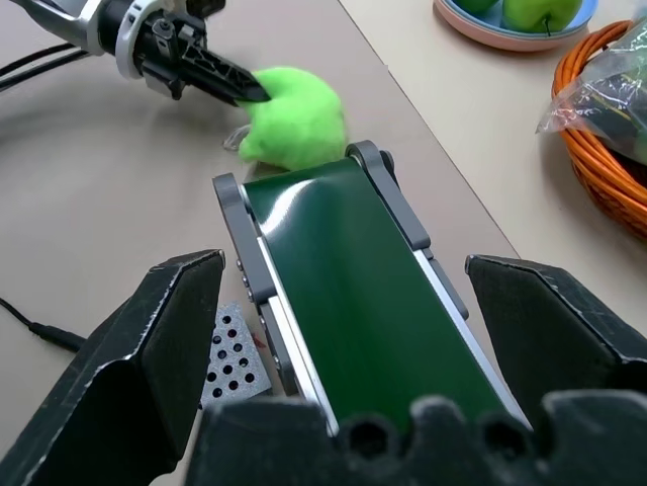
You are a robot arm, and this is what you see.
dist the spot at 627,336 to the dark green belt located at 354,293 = 158 millimeters
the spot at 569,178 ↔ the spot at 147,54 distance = 368 millimeters
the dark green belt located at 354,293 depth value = 215 millimeters
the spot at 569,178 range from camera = 353 millimeters
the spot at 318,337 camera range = 199 millimeters
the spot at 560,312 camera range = 68 millimeters
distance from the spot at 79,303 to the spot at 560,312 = 284 millimeters
